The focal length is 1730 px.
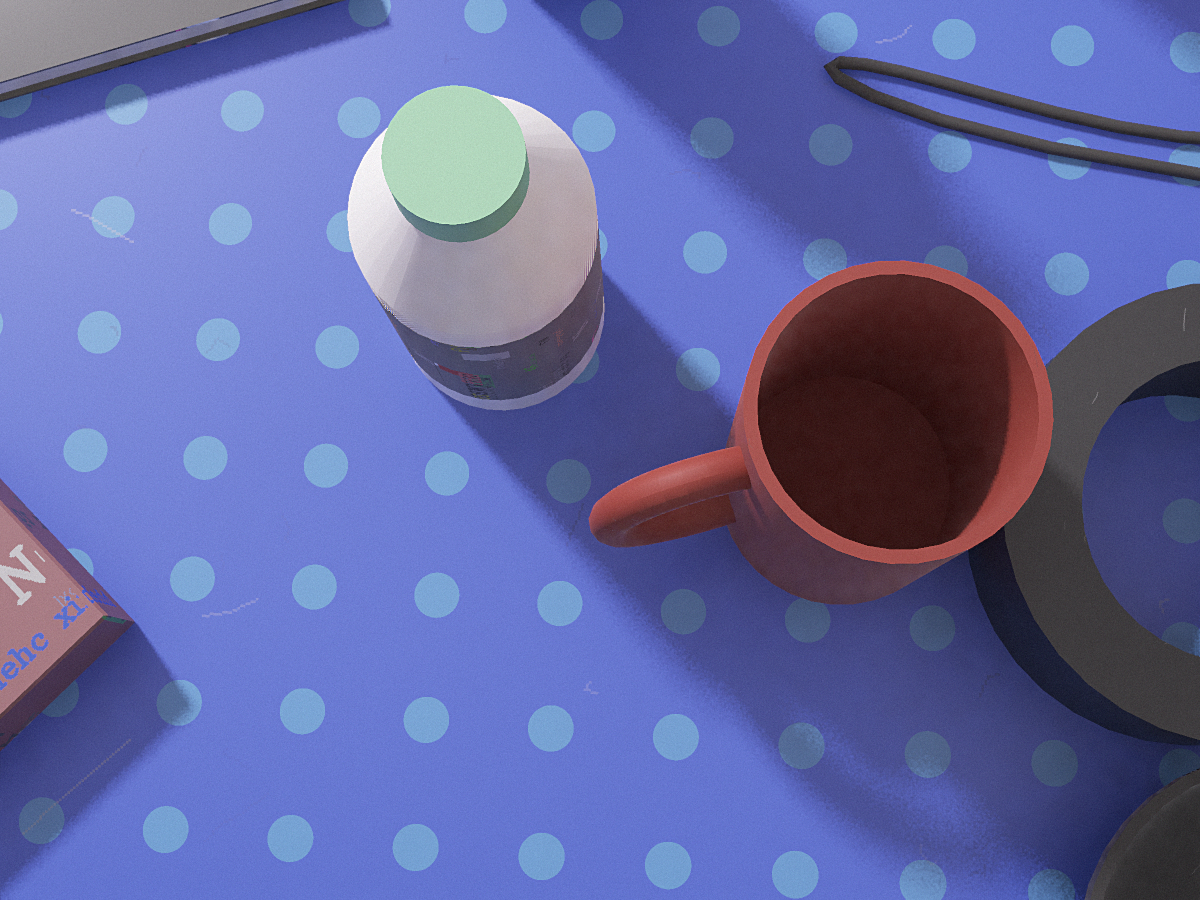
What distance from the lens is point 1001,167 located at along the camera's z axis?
49.2cm

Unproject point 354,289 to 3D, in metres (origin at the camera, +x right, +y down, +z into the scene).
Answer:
(-0.069, -0.045, 0.490)

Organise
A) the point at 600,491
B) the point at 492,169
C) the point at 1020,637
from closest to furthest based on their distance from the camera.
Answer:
the point at 492,169 < the point at 1020,637 < the point at 600,491

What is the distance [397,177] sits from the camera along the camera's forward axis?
14.07 inches

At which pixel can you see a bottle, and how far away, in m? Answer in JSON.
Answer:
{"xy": [482, 246], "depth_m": 0.373}

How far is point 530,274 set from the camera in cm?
38.4

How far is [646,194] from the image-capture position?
49.3 centimetres

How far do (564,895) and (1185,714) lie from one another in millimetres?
166

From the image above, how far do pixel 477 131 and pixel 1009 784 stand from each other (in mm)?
231

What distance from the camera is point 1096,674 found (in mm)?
420

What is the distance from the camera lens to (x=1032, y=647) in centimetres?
44.1

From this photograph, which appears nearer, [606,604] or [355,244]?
[355,244]

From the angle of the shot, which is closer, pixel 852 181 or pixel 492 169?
pixel 492 169

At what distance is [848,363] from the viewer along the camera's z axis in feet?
1.51

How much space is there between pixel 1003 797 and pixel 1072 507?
0.09m

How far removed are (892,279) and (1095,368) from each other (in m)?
0.08

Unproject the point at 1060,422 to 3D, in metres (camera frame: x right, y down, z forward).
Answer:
(0.114, -0.007, 0.431)

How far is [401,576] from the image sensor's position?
476 mm
